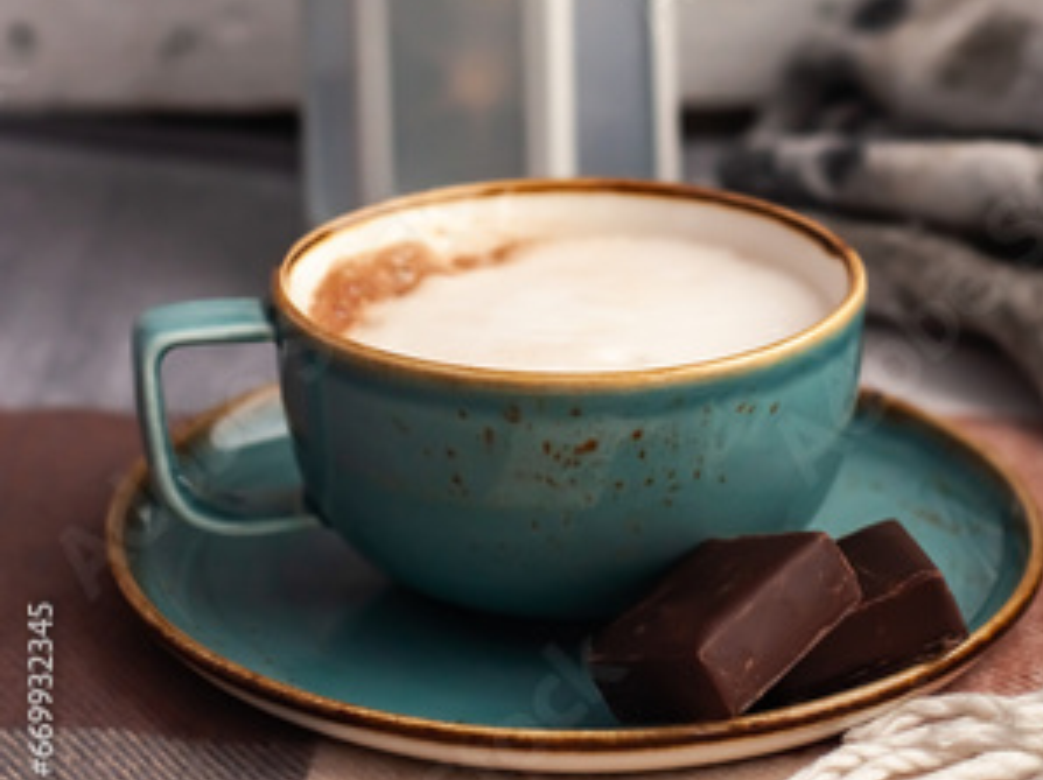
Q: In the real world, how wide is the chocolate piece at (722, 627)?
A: 26 millimetres.
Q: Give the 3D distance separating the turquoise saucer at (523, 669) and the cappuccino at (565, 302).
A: 73 millimetres.
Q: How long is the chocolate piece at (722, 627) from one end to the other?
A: 47 millimetres.
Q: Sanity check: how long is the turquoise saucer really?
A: 160 millimetres.
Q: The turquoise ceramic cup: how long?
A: 124 millimetres.
